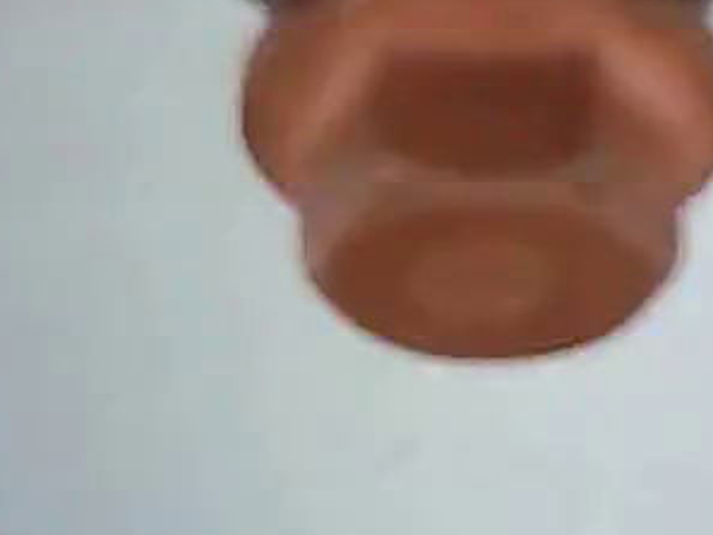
<question>Is the point at [75, 212] further away from the camera than the point at [658, 483]? (Y/N)</question>
<answer>N</answer>
<question>Estimate the distance from the camera to the point at [241, 368]. Answer in centimeters. Roughly is fine. Just the number.</question>
<answer>25</answer>
<question>Looking at this photo, is the point at [598, 507] or the point at [99, 200] farther from where the picture was taken?</question>
<answer>point at [598, 507]</answer>
<question>Tell me the distance from the camera to the point at [421, 478]. Answer in centimeters. Roughly is fine. Just the number.</question>
<answer>26</answer>
<question>From the camera's point of view, is the point at [457, 387] more than 10 cm away? (Y/N)</question>
<answer>Y</answer>
<question>Give the 3D distance separating the point at [241, 368] and the point at [99, 200]. Answer in centimeters. Roughly is fine. Just the number.</question>
<answer>5</answer>
<question>What is the distance between the point at [421, 478] and the point at [598, 507], measured point to point? Answer in centimeters. Roughly is fine. Just the number.</question>
<answer>4</answer>
